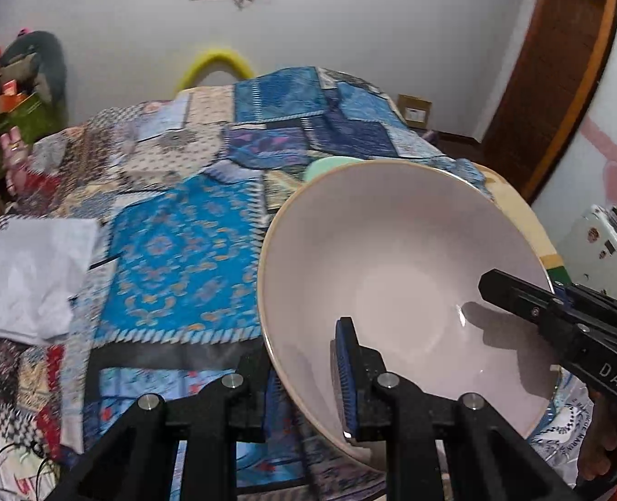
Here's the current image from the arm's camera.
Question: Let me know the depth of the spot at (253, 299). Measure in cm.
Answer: Approx. 29.1 cm

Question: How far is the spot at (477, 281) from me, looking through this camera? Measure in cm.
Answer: Approx. 15.3 cm

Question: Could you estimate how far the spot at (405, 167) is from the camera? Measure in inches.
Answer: Approx. 6.0 in

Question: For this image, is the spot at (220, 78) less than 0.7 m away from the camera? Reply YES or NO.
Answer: NO

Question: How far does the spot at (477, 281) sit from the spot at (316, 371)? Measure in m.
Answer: Approx. 0.117 m

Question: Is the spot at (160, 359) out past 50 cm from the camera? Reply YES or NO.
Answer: NO

